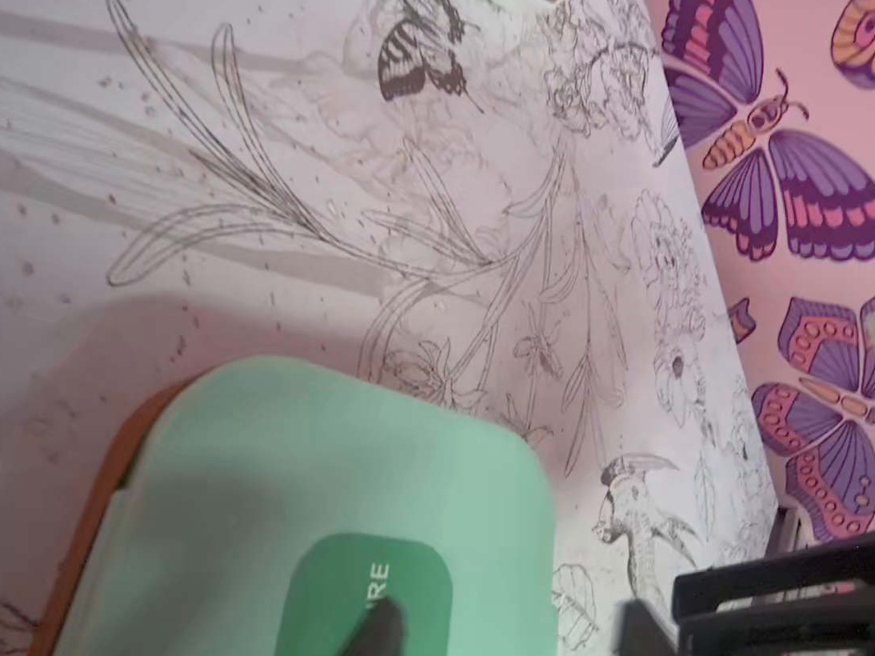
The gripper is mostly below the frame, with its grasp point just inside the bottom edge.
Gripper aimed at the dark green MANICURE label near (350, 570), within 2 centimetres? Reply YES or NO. NO
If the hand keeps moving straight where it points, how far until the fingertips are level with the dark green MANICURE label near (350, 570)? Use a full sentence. In the gripper's forward direction, the gap from the tips to the dark green MANICURE label near (350, 570) measures 0.9 inches.
